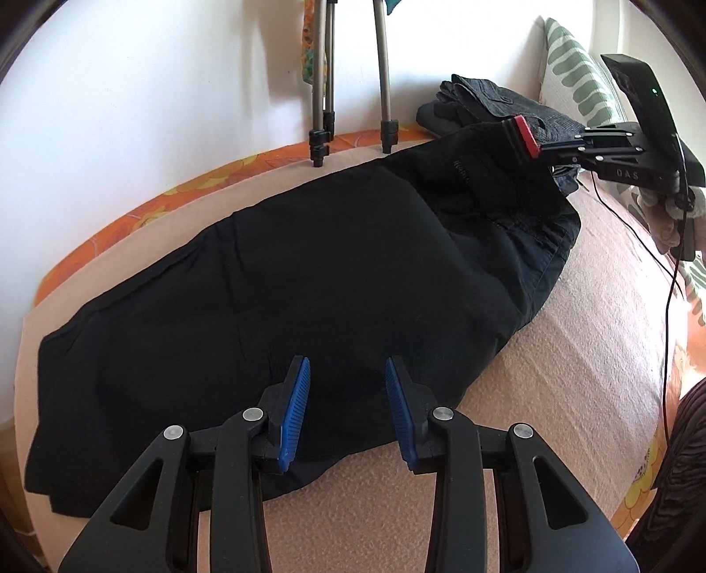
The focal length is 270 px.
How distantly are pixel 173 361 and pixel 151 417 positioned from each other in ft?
0.14

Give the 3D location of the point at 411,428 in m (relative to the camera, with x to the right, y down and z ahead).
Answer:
(0.018, 0.039, 0.071)

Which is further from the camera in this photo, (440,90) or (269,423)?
(440,90)

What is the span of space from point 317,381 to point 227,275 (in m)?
0.11

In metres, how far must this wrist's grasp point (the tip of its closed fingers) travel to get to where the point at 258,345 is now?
0.07

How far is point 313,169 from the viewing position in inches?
12.15

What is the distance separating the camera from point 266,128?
0.33 meters

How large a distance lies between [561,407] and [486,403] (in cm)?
6.3

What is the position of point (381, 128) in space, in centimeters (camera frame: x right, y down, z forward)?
(4.5, -22.1, 31.7)

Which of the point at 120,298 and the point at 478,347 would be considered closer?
the point at 478,347

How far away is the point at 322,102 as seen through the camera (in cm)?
25.3

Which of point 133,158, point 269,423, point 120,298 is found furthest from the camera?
point 133,158

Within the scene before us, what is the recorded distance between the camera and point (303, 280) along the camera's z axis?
0.19 metres

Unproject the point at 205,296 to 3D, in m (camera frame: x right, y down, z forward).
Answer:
(-0.108, 0.003, 0.185)

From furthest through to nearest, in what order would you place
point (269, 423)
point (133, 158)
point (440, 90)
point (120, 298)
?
point (440, 90) > point (133, 158) > point (120, 298) > point (269, 423)

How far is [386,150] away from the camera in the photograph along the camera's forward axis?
13.31 inches

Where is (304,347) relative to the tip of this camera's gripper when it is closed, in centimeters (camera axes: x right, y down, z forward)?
(-2.6, -0.3, 2.5)

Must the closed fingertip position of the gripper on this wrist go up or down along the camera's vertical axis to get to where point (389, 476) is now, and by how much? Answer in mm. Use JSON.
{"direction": "down", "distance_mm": 64}

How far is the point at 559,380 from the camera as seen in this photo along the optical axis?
0.14 meters

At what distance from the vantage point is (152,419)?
128 millimetres

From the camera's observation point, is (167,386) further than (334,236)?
No

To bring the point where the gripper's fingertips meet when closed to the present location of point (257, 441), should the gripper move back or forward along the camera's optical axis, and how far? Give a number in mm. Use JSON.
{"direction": "back", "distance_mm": 64}

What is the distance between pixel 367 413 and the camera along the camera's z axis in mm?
129

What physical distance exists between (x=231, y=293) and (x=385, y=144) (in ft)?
0.94

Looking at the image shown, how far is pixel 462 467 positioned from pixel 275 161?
0.38 metres

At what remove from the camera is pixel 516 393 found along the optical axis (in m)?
0.14

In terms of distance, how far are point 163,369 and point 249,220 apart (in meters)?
0.15
